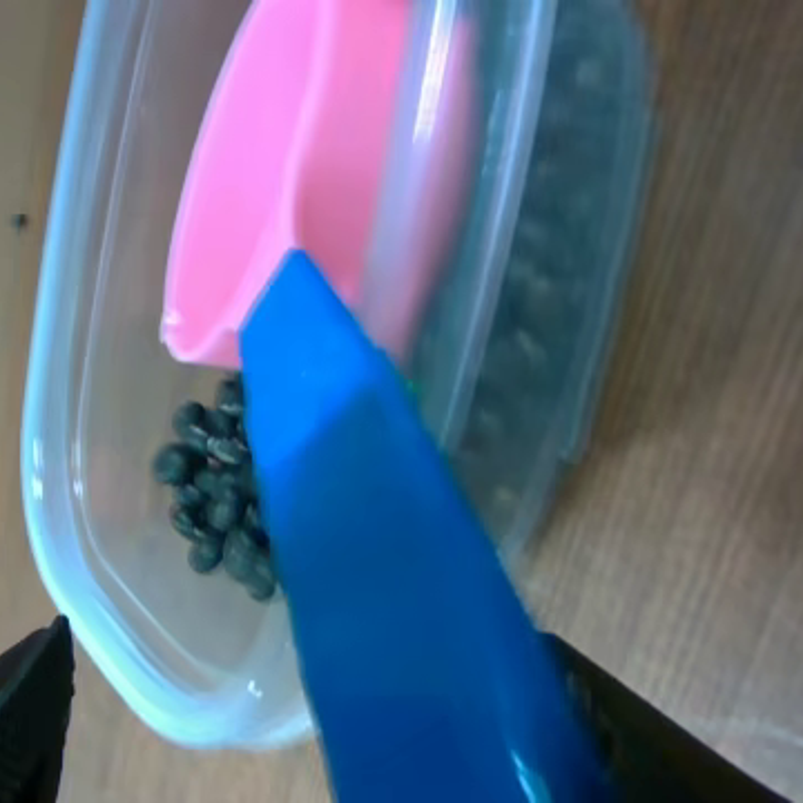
To have my jaws aim straight at the pink scoop at column 302, row 134, which way in my camera view: up or down? Use a full sentence. -> From the wrist cam's viewpoint, getting the tool on the pink scoop at column 302, row 134 means going up.
Estimate how much forward motion is left before the fingertips come level with the pink scoop at column 302, row 134. Use a full sentence. -> The gripper's remaining advance to be level with the pink scoop at column 302, row 134 is 31 millimeters.
